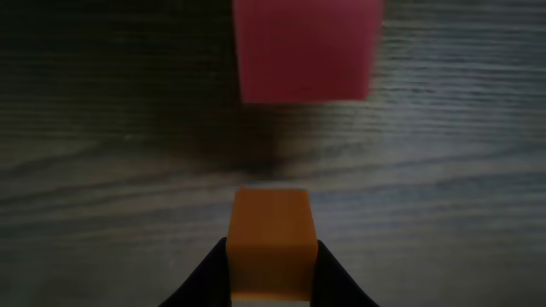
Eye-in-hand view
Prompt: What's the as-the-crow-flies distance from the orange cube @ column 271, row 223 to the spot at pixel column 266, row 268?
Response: 1.3 cm

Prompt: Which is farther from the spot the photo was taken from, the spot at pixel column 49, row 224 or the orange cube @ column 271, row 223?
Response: The spot at pixel column 49, row 224

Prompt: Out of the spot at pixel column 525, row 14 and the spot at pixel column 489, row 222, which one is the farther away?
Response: The spot at pixel column 489, row 222

